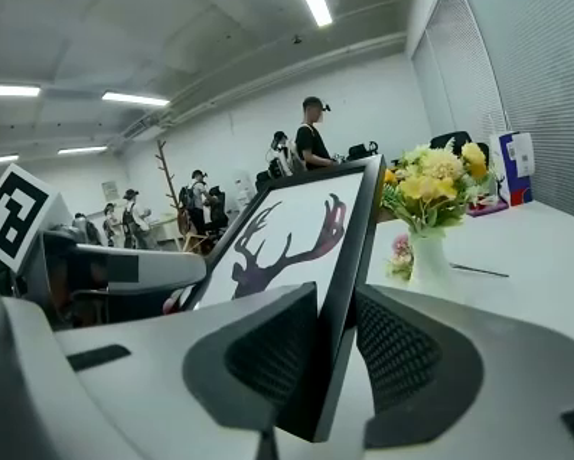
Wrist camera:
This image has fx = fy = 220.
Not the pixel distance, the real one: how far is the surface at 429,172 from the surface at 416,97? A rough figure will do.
389 centimetres
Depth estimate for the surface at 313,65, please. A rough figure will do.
320 centimetres
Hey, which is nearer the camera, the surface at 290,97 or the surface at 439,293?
the surface at 439,293
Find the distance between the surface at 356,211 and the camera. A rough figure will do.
14 centimetres
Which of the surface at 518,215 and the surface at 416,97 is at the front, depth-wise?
the surface at 518,215
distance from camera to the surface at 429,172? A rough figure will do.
27 centimetres
